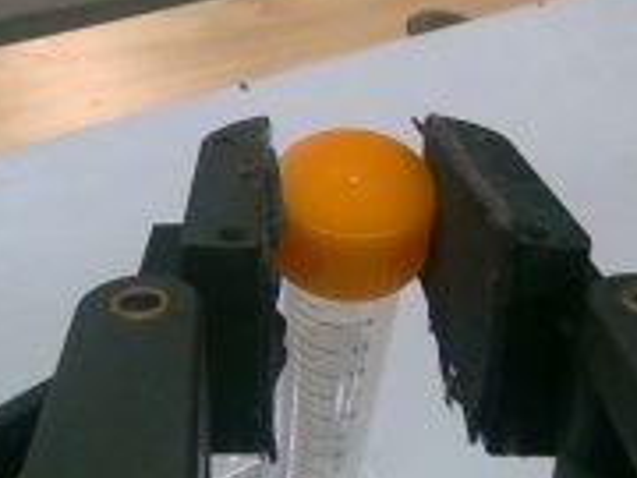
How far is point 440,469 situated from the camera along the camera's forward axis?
256 millimetres

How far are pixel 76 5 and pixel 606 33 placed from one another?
1.360 meters

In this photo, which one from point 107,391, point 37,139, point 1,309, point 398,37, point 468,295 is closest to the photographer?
point 107,391

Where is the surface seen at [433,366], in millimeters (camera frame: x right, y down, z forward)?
(40, 44, 280)

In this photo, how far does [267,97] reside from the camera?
36.4cm

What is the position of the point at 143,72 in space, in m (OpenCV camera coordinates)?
(-0.093, -0.088, 0.396)

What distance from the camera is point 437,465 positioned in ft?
0.841

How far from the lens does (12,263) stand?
282 millimetres

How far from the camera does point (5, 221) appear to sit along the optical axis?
0.968 ft

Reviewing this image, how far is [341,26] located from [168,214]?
19.6 centimetres

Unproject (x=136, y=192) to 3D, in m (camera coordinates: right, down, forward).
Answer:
(-0.076, -0.019, 0.313)

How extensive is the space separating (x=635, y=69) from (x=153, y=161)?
0.874 ft

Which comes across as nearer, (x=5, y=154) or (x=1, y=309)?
(x=1, y=309)

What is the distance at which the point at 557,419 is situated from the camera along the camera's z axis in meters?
0.085

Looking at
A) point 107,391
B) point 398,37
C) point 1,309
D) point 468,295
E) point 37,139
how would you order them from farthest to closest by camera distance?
point 398,37, point 37,139, point 1,309, point 468,295, point 107,391

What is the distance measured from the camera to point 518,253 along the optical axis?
79mm

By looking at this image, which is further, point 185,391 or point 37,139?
point 37,139

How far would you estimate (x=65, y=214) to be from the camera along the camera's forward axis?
30.1 cm

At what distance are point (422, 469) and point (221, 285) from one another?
0.195 m

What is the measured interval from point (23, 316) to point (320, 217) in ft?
0.681

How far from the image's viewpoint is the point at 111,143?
33.0 cm

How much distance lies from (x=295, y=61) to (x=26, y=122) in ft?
0.484

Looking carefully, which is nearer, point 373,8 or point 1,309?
point 1,309
